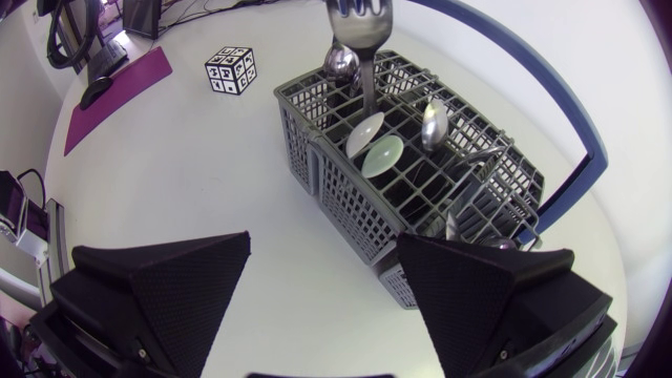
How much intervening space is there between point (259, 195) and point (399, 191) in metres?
0.175

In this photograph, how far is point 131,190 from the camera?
0.261 meters

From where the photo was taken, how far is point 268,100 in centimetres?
35.6

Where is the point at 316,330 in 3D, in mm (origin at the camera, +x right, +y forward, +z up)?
(-9, 193, -146)

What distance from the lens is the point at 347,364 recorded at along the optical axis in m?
0.174

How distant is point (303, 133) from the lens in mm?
167

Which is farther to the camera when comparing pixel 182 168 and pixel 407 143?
pixel 182 168

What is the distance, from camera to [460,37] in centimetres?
42.9

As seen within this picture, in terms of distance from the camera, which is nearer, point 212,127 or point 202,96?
point 212,127

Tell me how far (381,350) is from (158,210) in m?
0.304

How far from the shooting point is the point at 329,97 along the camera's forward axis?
7.28 inches

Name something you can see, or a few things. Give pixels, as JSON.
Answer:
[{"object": "fork", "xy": [358, 25]}]

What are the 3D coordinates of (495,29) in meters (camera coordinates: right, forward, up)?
(0.083, 0.078, 0.072)

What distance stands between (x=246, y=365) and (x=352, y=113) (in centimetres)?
24.9

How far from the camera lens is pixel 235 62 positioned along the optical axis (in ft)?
1.050

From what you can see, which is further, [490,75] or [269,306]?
[490,75]

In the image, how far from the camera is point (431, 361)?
0.561ft

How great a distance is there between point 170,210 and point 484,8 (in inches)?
26.67
